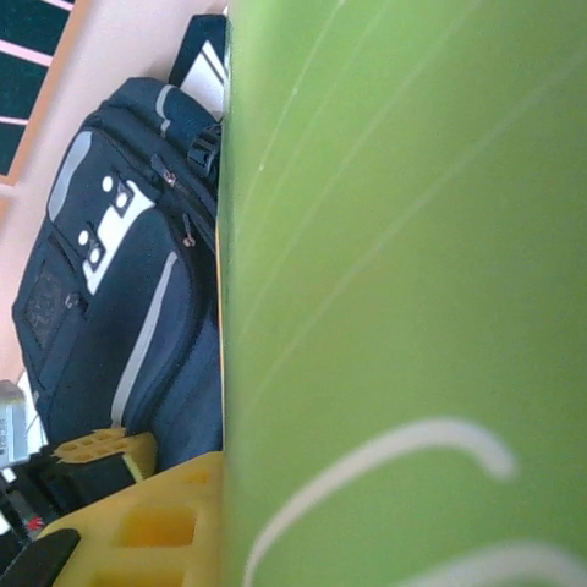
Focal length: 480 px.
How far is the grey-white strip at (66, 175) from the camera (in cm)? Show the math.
Physical span ≈ 10.5 cm
Edge pixels: (48, 215), (88, 130)
Apparent span = sqrt((88 - 48)^2 + (215 - 130)^2) = 94 px
Depth = focal length * physical span / apparent span = 480 * 10.5 / 94 = 53.6 cm
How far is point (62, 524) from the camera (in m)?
0.065
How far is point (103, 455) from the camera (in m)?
0.299
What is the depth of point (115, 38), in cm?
46.3
